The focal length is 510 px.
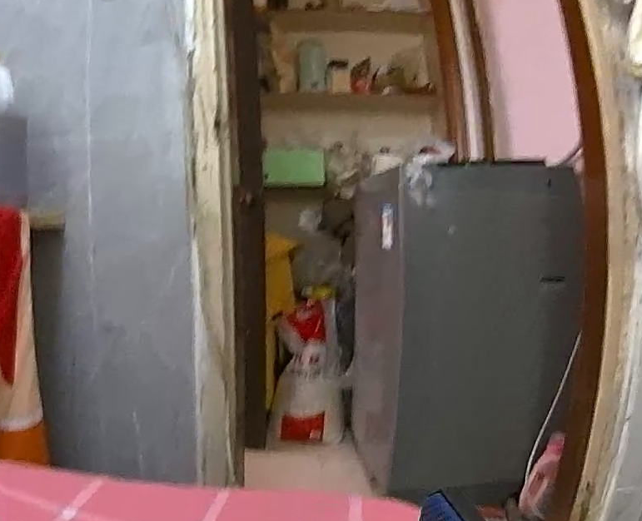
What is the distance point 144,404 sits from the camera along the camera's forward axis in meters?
0.700

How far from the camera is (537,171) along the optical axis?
3.567 ft

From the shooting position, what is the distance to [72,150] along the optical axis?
0.678 metres

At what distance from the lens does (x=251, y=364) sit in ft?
4.855

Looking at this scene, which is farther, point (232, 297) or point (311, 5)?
point (311, 5)

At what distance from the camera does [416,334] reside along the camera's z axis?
106.6 centimetres

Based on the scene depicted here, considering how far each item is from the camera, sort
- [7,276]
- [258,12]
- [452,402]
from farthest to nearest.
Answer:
[258,12] > [452,402] > [7,276]

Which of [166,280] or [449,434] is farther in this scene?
[449,434]

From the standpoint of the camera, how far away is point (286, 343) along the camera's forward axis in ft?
5.162

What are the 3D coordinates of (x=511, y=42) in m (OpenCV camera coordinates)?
(0.637, -0.699, 1.457)

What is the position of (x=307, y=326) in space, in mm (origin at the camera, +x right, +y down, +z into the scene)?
(-40, 202, 1565)

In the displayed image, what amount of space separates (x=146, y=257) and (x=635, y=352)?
31.25 inches

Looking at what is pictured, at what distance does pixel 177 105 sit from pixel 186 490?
0.533 m

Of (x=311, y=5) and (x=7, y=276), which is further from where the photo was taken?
(x=311, y=5)

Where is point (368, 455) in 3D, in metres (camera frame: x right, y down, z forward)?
(0.140, 0.505, 1.283)

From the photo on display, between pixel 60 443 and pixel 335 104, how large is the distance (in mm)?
1610

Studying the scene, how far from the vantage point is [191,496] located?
1.119 ft

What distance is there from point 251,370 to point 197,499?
1159 millimetres

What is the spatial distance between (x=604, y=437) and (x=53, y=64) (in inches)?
42.48

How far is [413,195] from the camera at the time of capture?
1.049m

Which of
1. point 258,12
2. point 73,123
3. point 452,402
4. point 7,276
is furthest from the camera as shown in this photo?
point 258,12

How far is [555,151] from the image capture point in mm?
1263

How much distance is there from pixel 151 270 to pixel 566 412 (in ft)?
3.246
